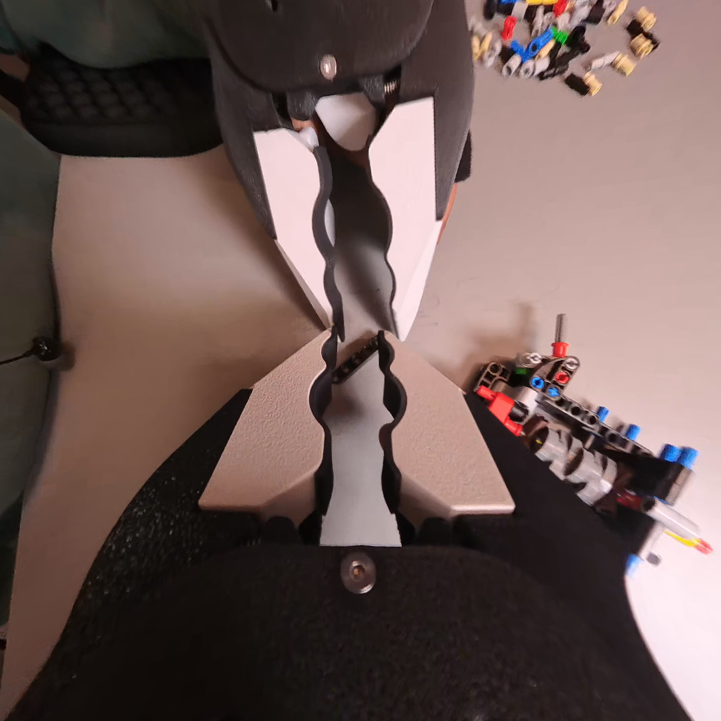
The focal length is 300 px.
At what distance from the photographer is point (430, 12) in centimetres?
9.5

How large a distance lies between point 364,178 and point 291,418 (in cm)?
18.0

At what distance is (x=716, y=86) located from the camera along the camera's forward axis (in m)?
0.179

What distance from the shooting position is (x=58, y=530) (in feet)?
0.610

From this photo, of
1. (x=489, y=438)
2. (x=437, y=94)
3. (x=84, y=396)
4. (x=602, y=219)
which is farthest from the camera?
(x=84, y=396)

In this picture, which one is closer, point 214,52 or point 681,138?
point 214,52

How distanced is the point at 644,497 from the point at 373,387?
0.415 ft

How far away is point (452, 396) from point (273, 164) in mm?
117

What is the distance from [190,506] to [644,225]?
0.815ft

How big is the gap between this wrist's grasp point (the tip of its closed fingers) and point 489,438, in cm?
8.8

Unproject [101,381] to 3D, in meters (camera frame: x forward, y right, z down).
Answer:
(0.200, -0.172, 0.014)

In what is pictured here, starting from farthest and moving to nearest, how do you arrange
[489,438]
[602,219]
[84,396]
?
[84,396] > [602,219] > [489,438]

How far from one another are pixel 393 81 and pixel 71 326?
0.248 m

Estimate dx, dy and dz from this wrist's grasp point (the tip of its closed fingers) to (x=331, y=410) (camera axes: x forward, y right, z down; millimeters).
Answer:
(25, -17, 44)

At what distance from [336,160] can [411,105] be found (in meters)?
0.111

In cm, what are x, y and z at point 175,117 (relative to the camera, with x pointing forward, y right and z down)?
(20.7, -12.7, -16.7)

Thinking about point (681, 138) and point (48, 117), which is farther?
point (48, 117)

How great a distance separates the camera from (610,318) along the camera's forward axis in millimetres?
166

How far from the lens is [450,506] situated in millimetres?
63

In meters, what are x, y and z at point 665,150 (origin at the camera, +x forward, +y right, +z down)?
(0.177, 0.179, -0.123)

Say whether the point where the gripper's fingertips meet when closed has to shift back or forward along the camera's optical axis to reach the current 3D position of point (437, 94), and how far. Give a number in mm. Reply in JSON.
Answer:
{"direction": "back", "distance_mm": 47}

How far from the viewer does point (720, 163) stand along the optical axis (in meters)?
0.171

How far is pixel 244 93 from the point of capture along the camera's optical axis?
114 millimetres

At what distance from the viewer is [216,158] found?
218mm

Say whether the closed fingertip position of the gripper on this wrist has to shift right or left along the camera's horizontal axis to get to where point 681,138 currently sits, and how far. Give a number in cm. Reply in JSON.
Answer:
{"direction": "right", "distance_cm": 18.8}

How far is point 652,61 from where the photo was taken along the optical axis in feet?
0.612
